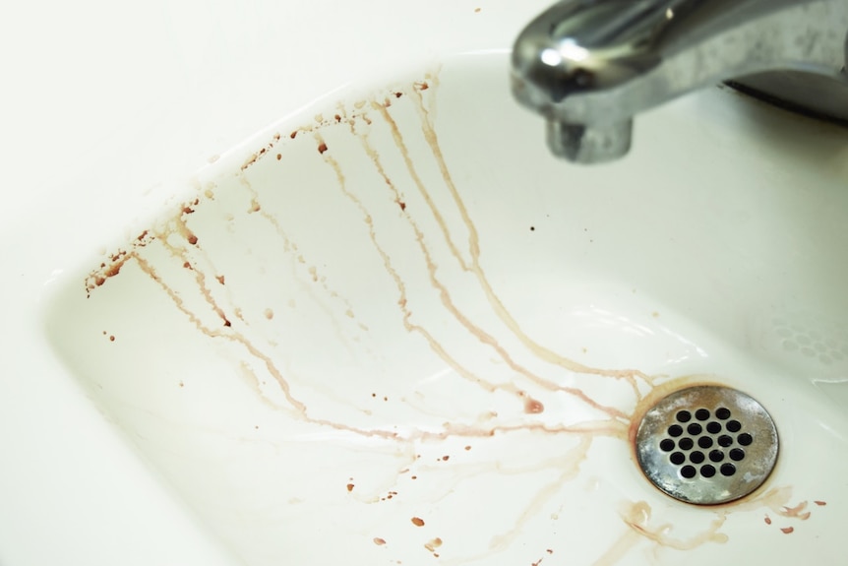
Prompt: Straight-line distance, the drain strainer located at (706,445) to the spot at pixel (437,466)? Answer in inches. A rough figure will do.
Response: I get 4 in.

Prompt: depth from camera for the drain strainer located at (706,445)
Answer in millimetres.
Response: 595 mm or so.

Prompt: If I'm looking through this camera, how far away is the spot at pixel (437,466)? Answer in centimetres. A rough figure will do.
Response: Roughly 61 cm from the viewpoint.

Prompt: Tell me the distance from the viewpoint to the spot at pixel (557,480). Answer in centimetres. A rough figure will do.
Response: About 60 cm from the camera.

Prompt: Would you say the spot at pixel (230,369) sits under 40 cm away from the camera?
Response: no

